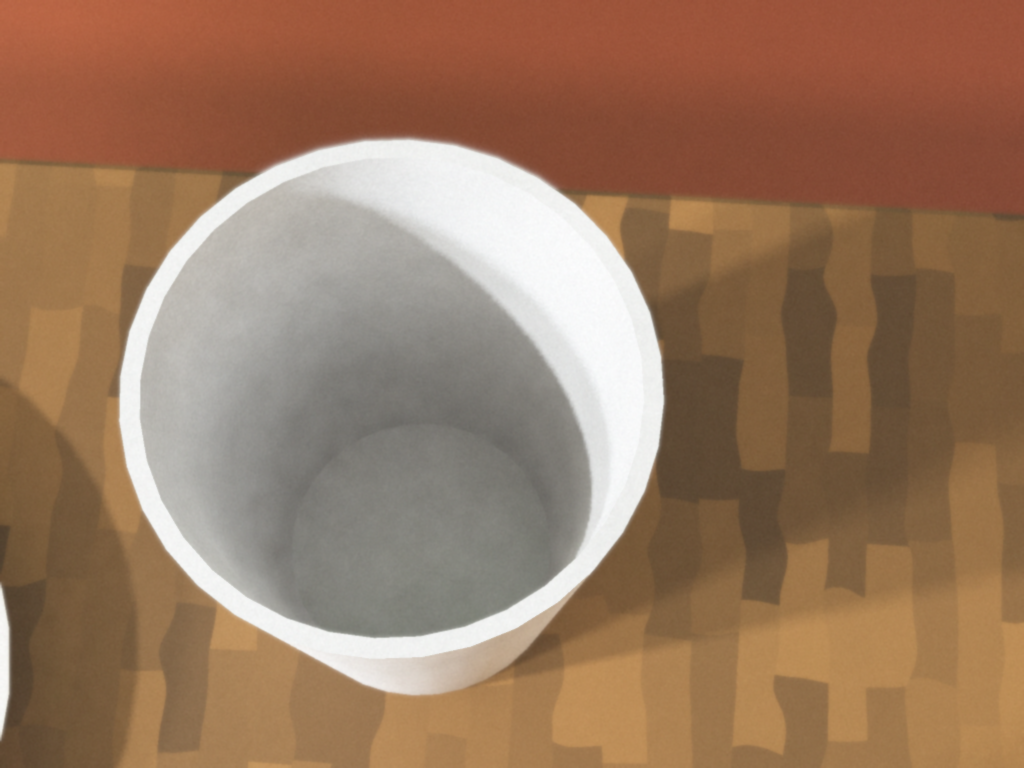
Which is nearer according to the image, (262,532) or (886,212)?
(262,532)

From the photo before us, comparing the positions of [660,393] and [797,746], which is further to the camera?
[797,746]

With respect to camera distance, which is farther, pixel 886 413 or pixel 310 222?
pixel 886 413

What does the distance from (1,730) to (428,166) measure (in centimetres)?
14.3

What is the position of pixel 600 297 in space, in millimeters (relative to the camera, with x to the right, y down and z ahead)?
(14, -14, 329)

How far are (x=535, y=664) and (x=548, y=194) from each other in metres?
0.12

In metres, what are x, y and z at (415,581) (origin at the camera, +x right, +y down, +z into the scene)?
(-0.019, 0.039, 0.413)

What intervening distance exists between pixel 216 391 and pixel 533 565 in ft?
0.29

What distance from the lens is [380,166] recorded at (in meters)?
0.33

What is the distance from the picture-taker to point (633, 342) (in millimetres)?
319

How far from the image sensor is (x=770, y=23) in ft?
3.88

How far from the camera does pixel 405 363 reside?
0.40 meters

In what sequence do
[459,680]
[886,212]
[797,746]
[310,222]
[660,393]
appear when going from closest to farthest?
[660,393] → [310,222] → [459,680] → [797,746] → [886,212]

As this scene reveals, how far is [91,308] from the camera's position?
43.5 cm

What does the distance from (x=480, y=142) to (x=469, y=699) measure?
2.549 ft

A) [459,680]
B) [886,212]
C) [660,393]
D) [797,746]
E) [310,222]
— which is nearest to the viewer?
[660,393]

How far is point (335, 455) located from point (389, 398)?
0.02 m

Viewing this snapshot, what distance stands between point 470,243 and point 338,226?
0.073 ft

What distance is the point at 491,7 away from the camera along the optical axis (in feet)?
3.89

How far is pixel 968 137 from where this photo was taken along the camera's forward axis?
116.2cm

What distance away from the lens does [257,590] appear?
1.152ft

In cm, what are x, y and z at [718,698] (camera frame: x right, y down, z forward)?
(4.1, 6.2, 41.0)

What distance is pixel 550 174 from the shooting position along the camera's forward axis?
115.5cm
